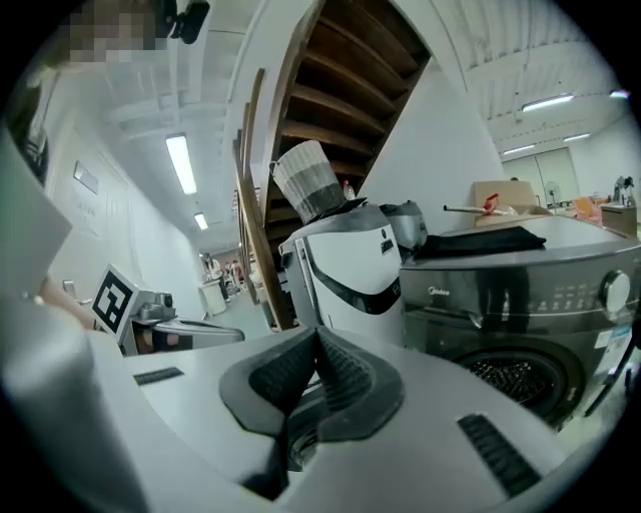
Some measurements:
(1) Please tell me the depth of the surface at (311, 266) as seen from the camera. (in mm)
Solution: 777 millimetres
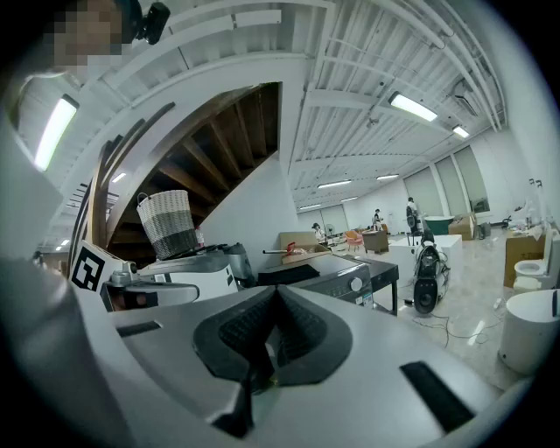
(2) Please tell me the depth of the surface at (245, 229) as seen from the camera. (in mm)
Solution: 1986 millimetres
